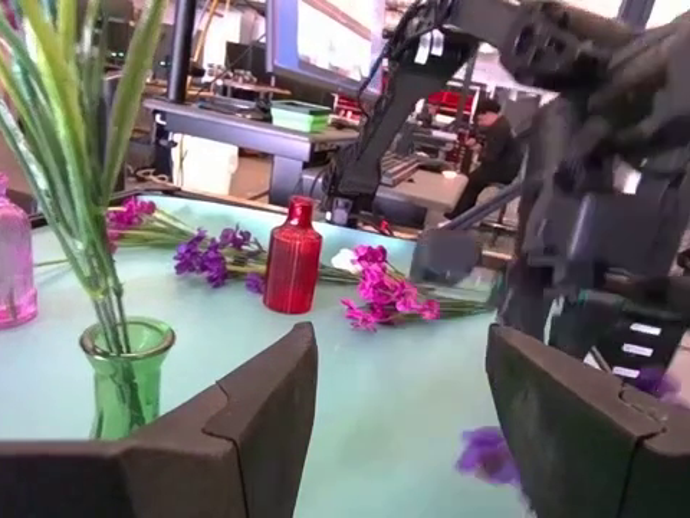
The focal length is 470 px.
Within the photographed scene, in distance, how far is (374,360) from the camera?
465 millimetres

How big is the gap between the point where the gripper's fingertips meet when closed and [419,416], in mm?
309

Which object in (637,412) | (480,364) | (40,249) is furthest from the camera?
(40,249)

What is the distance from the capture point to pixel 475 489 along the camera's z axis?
324mm

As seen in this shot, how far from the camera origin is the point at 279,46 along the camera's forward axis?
1039mm

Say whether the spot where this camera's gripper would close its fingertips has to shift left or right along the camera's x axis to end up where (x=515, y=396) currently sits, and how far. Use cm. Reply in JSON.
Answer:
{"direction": "right", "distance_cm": 1.8}

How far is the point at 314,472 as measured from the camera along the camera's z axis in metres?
0.317

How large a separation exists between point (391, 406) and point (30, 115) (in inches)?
13.01

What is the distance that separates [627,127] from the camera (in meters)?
0.239

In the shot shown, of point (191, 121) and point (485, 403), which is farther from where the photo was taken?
point (191, 121)

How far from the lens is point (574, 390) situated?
0.230 ft

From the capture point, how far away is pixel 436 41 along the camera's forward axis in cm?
50.3

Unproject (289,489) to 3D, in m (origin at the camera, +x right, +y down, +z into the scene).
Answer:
(-0.010, 0.040, 0.081)

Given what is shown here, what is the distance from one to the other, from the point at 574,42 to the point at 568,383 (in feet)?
0.858

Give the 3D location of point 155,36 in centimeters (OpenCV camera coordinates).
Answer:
(-7.3, -8.6, 18.3)

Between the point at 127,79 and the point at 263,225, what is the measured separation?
0.557 meters

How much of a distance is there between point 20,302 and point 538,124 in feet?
1.458

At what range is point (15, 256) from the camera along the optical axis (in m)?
0.403

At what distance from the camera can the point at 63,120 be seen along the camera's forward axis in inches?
6.10

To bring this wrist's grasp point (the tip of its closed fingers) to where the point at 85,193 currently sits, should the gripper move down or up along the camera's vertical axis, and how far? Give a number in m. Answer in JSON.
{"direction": "up", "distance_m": 0.044}

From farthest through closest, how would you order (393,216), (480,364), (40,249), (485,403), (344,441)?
(393,216), (40,249), (480,364), (485,403), (344,441)

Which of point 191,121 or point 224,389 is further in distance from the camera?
point 191,121

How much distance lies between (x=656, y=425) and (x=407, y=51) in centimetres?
52.1

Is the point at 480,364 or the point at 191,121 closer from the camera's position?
the point at 480,364

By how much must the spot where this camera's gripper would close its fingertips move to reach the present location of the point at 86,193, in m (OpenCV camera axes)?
(-0.108, -0.044, 0.064)

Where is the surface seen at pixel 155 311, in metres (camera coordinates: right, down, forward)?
(-0.193, 0.054, 0.483)

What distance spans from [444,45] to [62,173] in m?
0.450
